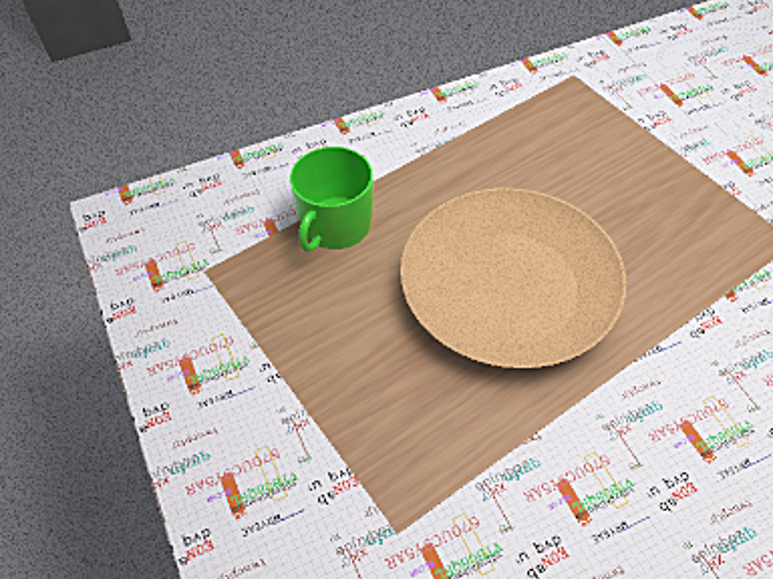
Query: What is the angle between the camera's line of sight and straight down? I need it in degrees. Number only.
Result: 36
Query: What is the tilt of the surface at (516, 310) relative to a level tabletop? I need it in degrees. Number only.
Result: 0
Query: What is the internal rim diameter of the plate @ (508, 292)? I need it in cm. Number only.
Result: 25.6
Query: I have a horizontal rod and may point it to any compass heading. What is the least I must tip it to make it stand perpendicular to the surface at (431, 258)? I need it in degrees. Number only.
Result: 58
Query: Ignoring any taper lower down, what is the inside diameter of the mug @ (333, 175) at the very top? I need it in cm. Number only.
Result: 9.4
